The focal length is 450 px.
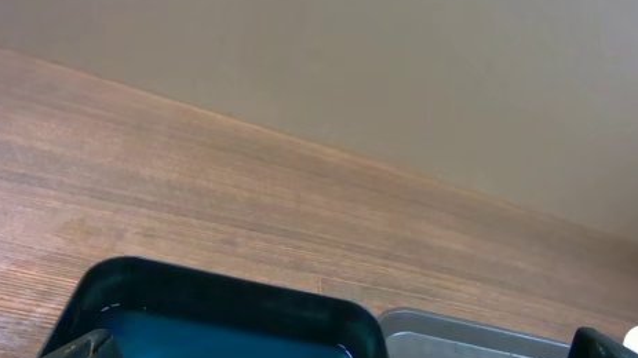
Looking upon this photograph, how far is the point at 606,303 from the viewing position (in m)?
0.52

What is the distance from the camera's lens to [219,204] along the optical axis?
0.43 m

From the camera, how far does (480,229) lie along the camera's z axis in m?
0.57

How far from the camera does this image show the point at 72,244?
1.085ft

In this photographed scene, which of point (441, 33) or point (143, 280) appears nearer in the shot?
point (143, 280)

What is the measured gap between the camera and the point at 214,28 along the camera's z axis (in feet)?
1.82

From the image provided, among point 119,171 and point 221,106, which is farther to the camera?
point 221,106

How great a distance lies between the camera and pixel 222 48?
1.860 feet

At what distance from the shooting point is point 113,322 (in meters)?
0.28

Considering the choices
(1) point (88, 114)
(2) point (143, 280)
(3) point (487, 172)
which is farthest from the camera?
(3) point (487, 172)

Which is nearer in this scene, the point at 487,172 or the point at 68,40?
the point at 68,40

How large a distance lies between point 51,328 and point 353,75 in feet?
1.44

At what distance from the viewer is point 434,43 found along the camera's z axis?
1.855ft

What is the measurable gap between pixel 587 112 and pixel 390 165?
0.29 metres

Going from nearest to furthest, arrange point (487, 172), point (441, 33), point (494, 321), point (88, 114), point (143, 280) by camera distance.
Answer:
1. point (143, 280)
2. point (494, 321)
3. point (88, 114)
4. point (441, 33)
5. point (487, 172)

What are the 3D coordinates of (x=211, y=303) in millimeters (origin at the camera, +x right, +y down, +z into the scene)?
(-70, 82, 293)

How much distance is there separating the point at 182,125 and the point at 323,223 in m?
0.21

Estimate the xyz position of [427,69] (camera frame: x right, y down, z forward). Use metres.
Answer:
(0.143, -0.143, 0.582)

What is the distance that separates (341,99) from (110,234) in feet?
1.14

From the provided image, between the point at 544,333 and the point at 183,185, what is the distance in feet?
1.26

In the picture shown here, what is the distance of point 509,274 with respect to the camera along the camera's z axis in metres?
0.50

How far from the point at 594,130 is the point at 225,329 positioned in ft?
1.95

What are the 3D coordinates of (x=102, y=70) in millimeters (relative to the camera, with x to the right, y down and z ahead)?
(-270, -135, 580)
